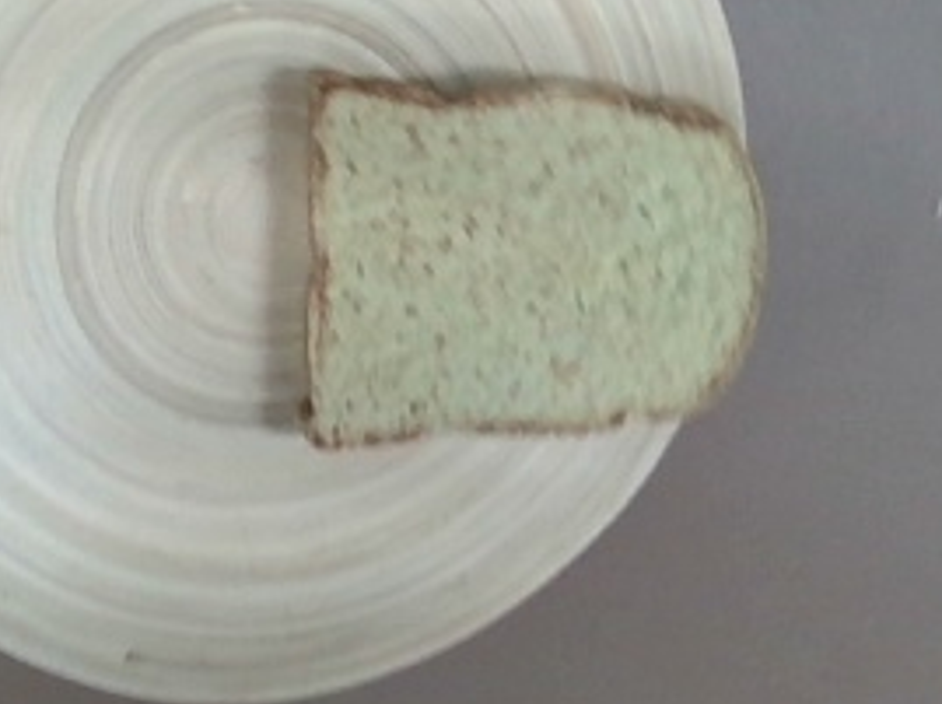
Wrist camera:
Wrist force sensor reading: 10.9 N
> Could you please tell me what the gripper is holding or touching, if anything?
Nothing; no gripper is visible.
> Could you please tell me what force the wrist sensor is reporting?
The wrist sensor is reporting a force of 10.9 N.
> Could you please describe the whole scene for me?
A single slice of bread with a brown crust lies on a pale, round plate marked with concentric rings. The plate rests on a plain greyish surface, and the slice reaches the plate's right-hand edge.
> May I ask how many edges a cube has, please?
A cube has 12 edges.
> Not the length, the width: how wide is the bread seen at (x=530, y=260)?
Roughly 0.144 m.
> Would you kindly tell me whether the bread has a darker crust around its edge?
Yes, it does.
